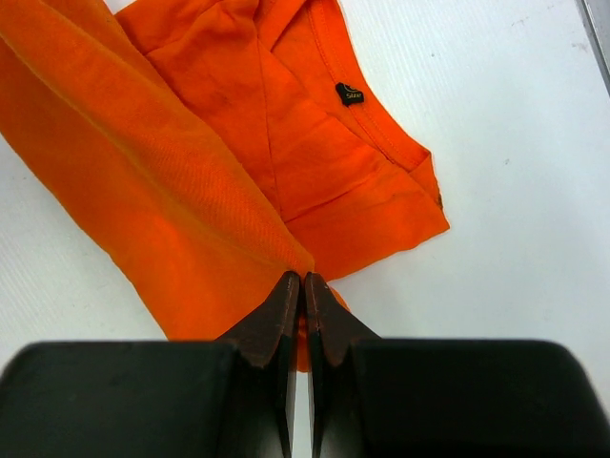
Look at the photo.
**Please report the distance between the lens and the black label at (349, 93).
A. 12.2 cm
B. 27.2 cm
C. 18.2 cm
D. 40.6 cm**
B

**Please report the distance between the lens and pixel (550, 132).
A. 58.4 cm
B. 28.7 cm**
B

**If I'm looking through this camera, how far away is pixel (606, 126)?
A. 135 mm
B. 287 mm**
B

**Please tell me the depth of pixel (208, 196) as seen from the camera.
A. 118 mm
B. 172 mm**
B

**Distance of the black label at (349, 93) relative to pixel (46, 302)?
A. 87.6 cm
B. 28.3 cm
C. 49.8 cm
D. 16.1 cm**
B

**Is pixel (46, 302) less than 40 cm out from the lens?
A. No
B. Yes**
B

